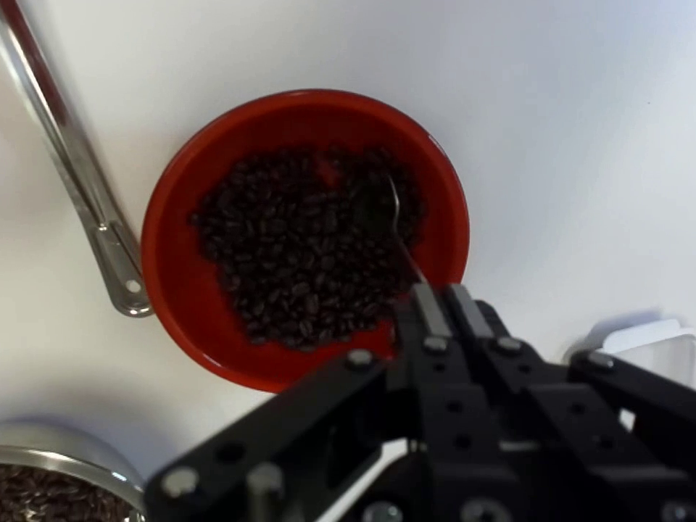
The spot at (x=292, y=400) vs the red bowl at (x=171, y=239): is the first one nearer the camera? Yes.
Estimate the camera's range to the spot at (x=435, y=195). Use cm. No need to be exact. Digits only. 28
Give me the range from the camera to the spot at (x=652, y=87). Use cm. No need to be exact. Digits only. 32
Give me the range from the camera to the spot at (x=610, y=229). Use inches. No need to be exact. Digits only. 14
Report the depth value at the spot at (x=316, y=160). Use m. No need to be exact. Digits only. 0.28
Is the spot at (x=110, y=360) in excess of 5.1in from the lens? Yes.
